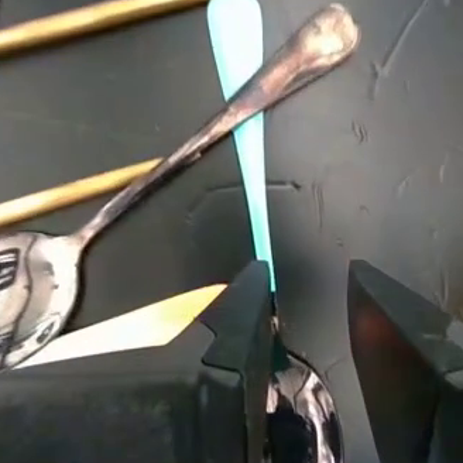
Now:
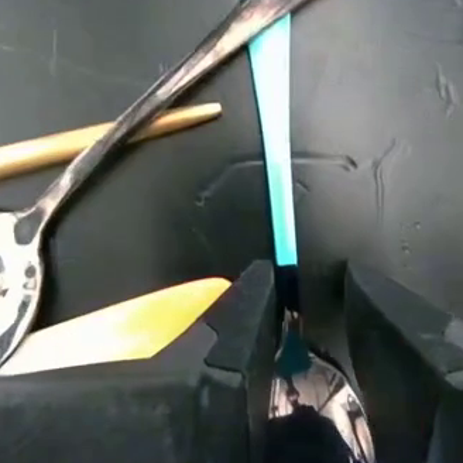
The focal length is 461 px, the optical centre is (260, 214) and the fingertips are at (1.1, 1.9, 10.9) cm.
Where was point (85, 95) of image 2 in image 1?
[108, 148]
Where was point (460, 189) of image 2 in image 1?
[378, 200]
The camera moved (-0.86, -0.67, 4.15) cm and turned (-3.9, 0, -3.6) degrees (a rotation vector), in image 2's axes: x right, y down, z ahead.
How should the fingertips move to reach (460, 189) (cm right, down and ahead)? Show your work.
In image 1: (378, 200)
Lens distortion: small
Without the rotation = (378, 200) rotated by (3.9, 0, 3.6) degrees = (380, 176)
Disparity in x = 380 - 460 = -80 px
Pixels from centre = 380 - 260 = 120 px
Depth = (focal length · move right - pixels from centre · move ahead) / disparity = (461 · (-0.86) - 120 · 4.15) / (-80) = (-396.46 - 498) / (-80) = -894.46 / (-80) = 11.2 cm
Right of the camera = (x - centre x) · depth / focal length = (460 - 260) · 11.2 / 461 = 4.9 cm
Down from the camera = (y - centre y) · depth / focal length = (189 - 214) · 11.2 / 461 = -0.6 cm
Offset = (right, down, depth) - fingertips = (4.9, -0.6, 11.2) - (1.1, 1.9, 10.9) = (3.8, -2.5, 0.3) cm
Between the fingers? no
